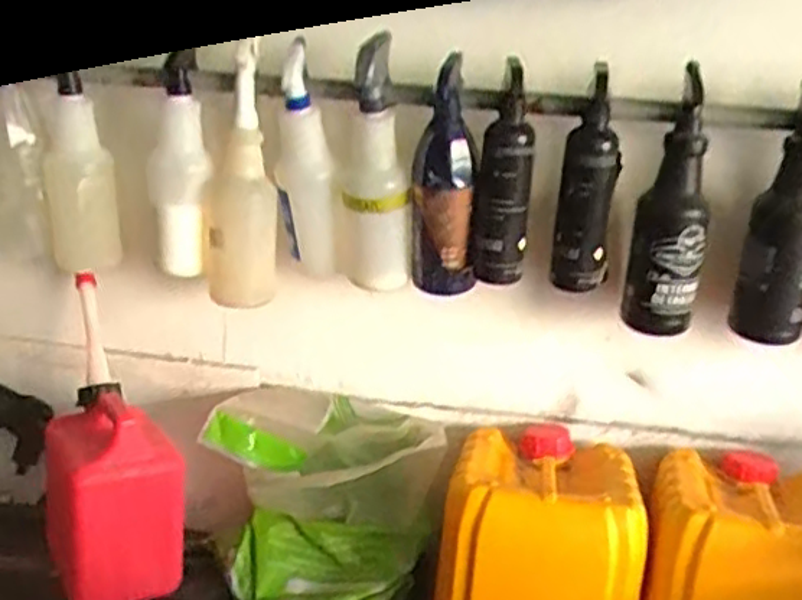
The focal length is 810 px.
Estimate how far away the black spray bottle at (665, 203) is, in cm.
93.9
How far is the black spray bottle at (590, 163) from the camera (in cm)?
92.4
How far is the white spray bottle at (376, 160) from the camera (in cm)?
96.9
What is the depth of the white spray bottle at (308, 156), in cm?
95.9
